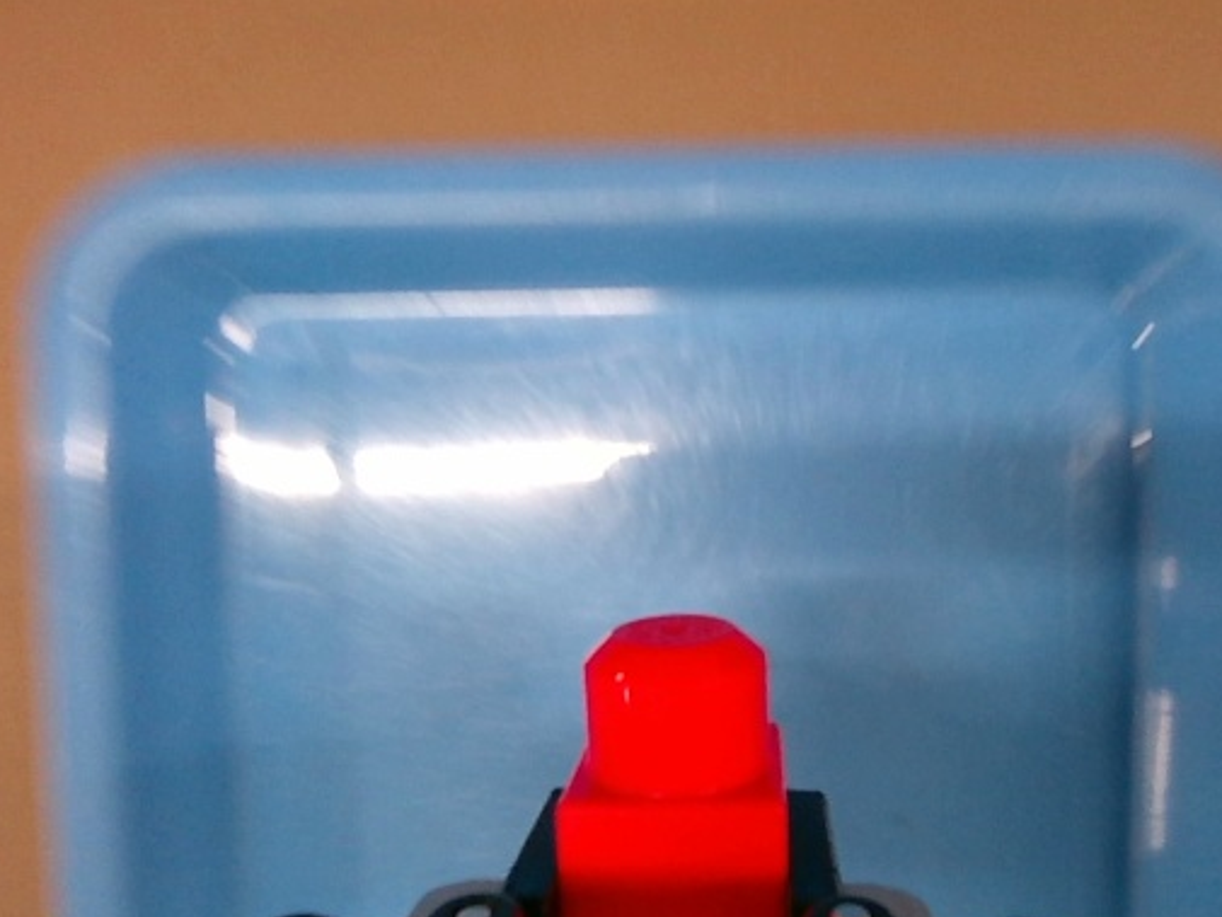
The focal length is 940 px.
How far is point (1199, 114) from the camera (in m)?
0.213
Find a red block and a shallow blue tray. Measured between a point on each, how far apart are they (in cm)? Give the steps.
Red block: pixel (673, 814), depth ≈ 12.5 cm
Shallow blue tray: pixel (954, 419), depth ≈ 21.7 cm
Gap across the image ≈ 8.6 cm
Depth gap = 21.7 − 12.5 = 9.2 cm
Straight-line distance = √(gap across the image² + depth gap²) = √(8.6² + 9.2²) = 12.6 cm
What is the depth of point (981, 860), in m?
0.223
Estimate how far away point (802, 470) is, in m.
0.218
